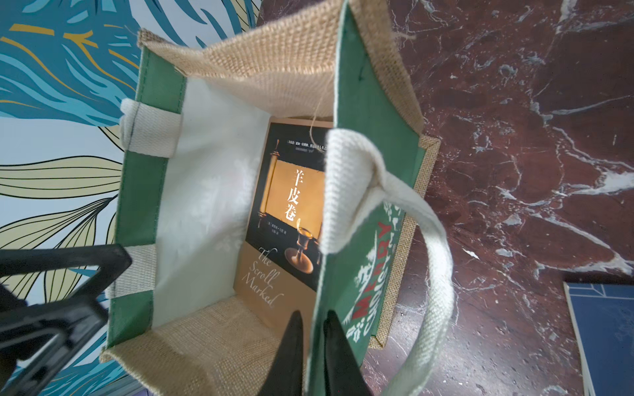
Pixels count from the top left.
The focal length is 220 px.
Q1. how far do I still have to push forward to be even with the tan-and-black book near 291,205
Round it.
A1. Around 14 cm forward.

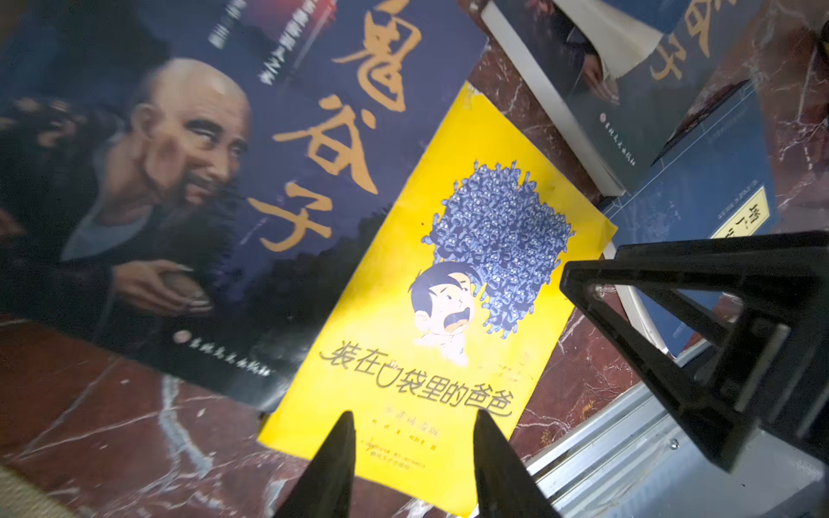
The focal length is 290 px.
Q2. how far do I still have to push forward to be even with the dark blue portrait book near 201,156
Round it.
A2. Around 7 cm forward.

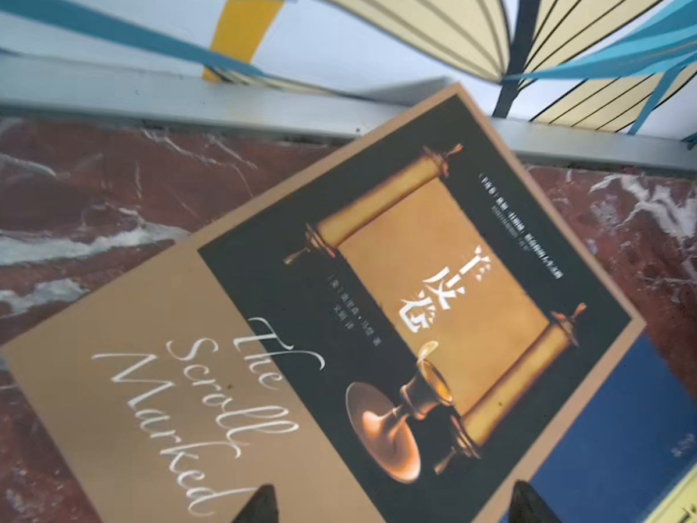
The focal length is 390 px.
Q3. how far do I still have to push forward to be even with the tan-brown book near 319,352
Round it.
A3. Around 6 cm forward.

